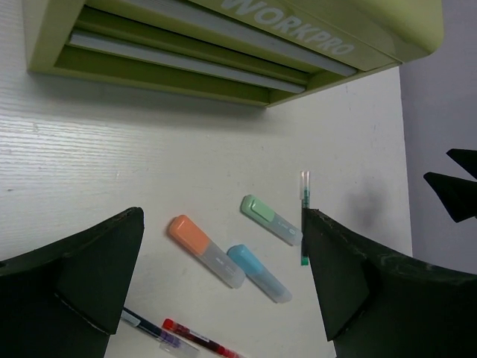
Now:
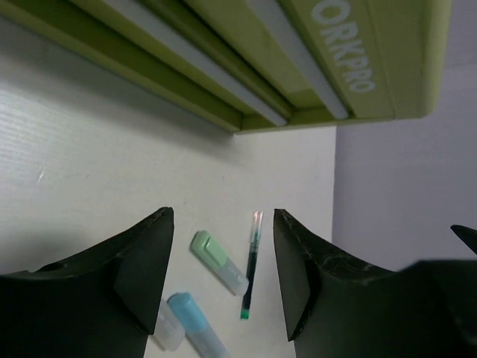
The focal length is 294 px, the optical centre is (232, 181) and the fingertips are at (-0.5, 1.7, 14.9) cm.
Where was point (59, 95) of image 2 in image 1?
[118, 117]
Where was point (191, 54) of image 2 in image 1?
[194, 65]
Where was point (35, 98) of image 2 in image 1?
[103, 124]
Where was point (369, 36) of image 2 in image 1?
[312, 20]
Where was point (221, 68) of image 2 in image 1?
[223, 66]
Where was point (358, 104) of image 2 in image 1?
[353, 61]
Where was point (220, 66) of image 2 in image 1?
[221, 64]
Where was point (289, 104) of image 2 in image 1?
[302, 72]
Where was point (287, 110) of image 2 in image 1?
[301, 78]
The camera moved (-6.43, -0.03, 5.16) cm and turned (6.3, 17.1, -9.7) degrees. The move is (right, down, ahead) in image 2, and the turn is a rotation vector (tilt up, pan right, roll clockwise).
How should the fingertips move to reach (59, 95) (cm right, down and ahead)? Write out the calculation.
Same point in image 1: (118, 117)
Lens distortion: small
Corrected for the turn = (118, 117) rotated by (-6.3, -17.1, 9.7) degrees = (18, 113)
Parallax in x = 18 - 59 = -41 px
Pixels from centre = 18 - 232 = -214 px
Depth = (focal length * move right - pixels from centre * move ahead) / parallax = (294 * (-6.43) - (-214) * 5.16) / (-41) = (-1890.42 - (-1104.24)) / (-41) = -786.18 / (-41) = 19.2 cm
Right of the camera ≈ -11.4 cm
Down from the camera ≈ -5.7 cm
Offset = (right, down, depth) - fingertips = (-11.4, -5.7, 19.2) - (-0.5, 1.7, 14.9) = (-10.9, -7.4, 4.3) cm
Would the fingertips close on that exact spot? no
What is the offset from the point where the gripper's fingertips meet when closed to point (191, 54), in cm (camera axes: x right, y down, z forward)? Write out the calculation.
Same point in image 1: (194, 65)
Lens distortion: small
Corrected for the turn = (194, 65) rotated by (-6.3, -17.1, 9.7) degrees = (121, 81)
Parallax in x = 121 - 191 = -70 px
Pixels from centre = 121 - 232 = -111 px
Depth = (focal length * move right - pixels from centre * move ahead) / parallax = (294 * (-6.43) - (-111) * 5.16) / (-70) = (-1890.42 - (-572.76)) / (-70) = -1317.66 / (-70) = 18.8 cm
Right of the camera = (x - centre x) * depth / focal length = (191 - 232) * 18.8 / 294 = -2.6 cm
Down from the camera = (y - centre y) * depth / focal length = (54 - 181) * 18.8 / 294 = -8.1 cm
Offset = (right, down, depth) - fingertips = (-2.6, -8.1, 18.8) - (-0.5, 1.7, 14.9) = (-2.1, -9.8, 3.9) cm
Would the fingertips close on that exact spot? no
